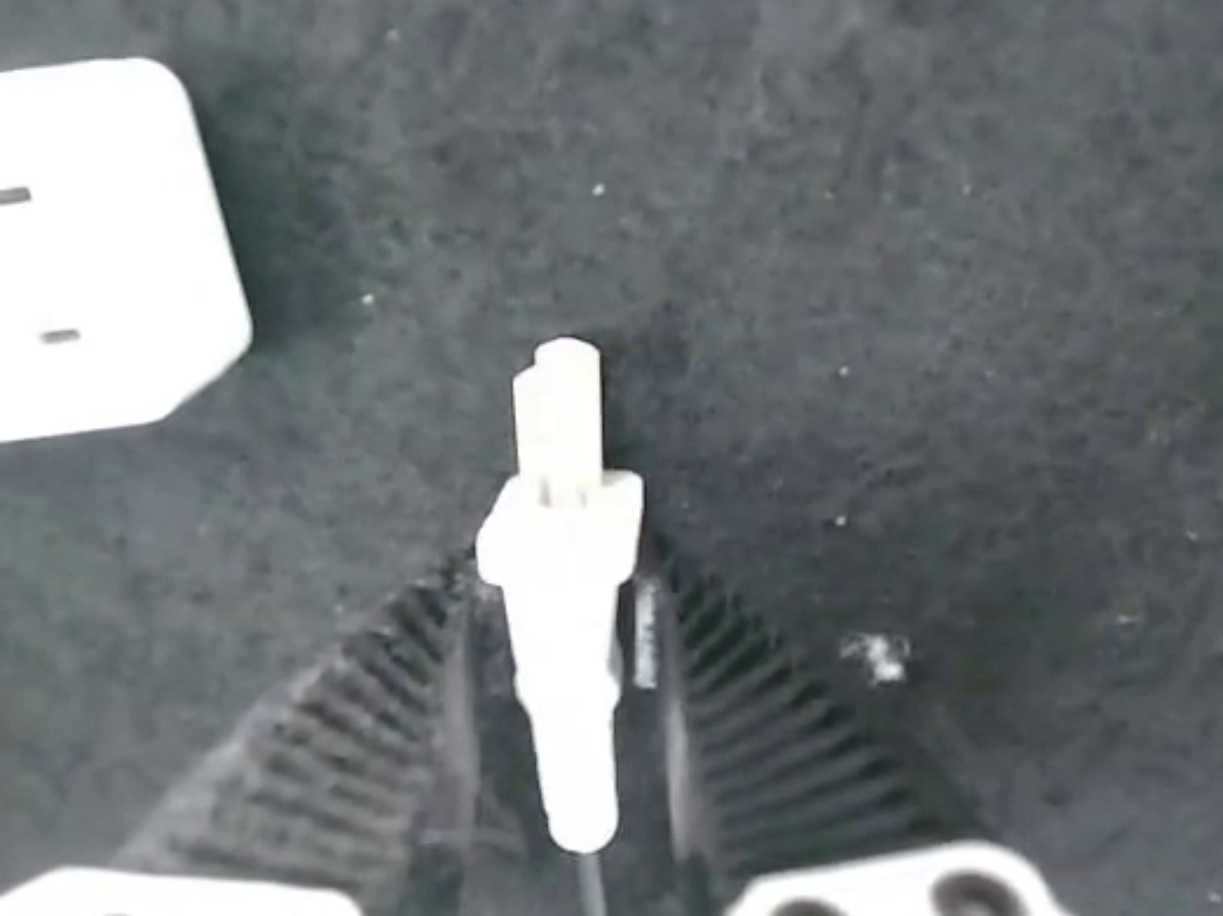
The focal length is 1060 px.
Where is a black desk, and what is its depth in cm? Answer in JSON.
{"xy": [1027, 226], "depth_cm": 10.5}
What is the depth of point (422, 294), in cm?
10.8
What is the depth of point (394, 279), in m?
0.107
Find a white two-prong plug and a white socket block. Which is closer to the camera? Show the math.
White two-prong plug: at (561, 507), depth ≈ 10.8 cm
White socket block: at (45, 261), depth ≈ 8.7 cm
Compare the depths: 8.7 < 10.8
Closer: white socket block
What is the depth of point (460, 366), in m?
0.110
